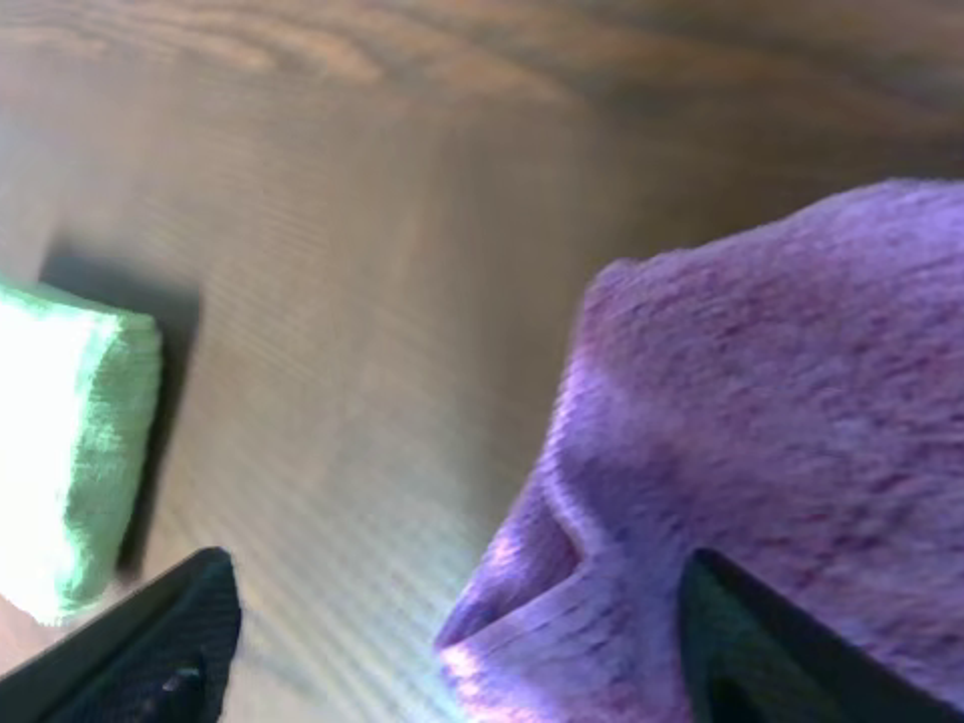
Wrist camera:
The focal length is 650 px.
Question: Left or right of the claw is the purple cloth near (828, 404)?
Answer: Right.

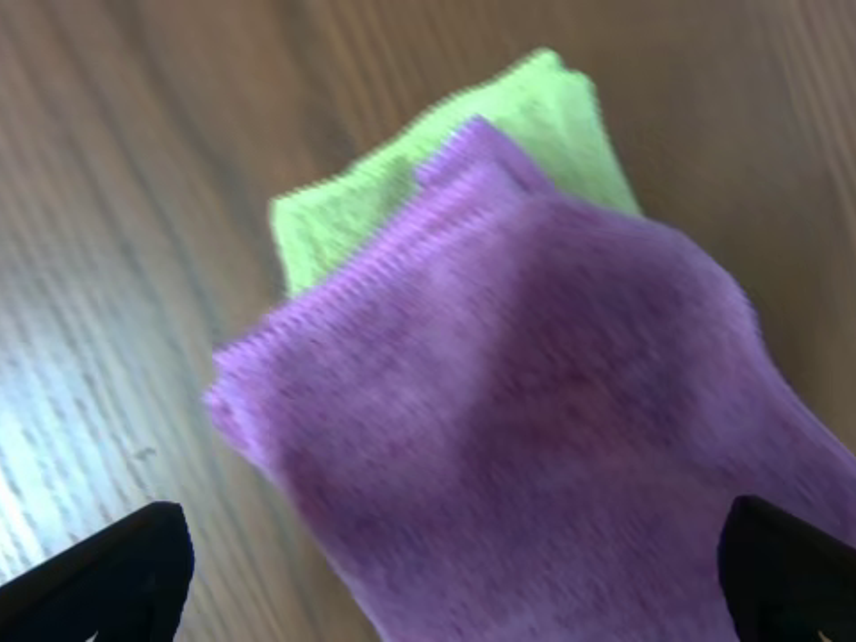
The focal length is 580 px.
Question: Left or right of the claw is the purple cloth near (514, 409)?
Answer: Right.

